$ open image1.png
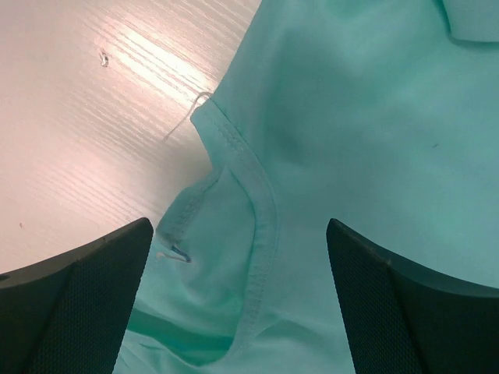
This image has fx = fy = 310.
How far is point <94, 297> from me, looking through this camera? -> about 9.6 cm
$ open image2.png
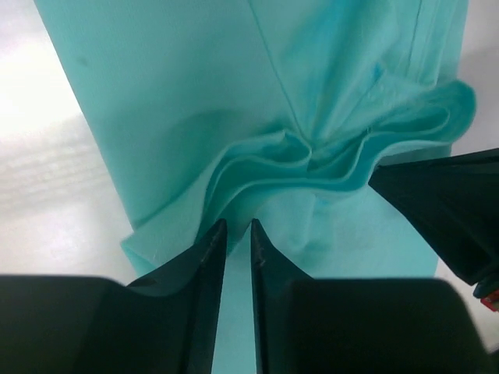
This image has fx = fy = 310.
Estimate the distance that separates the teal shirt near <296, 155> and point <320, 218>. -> about 4.9 cm
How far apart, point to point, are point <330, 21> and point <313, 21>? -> about 0.9 cm
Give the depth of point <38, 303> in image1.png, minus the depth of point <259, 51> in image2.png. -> -8.0 cm
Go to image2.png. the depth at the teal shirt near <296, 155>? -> about 16.9 cm
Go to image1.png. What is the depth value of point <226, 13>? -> about 16.0 cm
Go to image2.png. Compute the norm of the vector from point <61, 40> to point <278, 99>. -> about 10.1 cm
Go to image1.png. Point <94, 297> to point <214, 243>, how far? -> about 10.1 cm
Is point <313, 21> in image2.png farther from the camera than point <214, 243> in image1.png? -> no
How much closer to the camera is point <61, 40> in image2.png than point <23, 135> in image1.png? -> 5.1 cm
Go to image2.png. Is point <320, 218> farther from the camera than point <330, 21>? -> yes
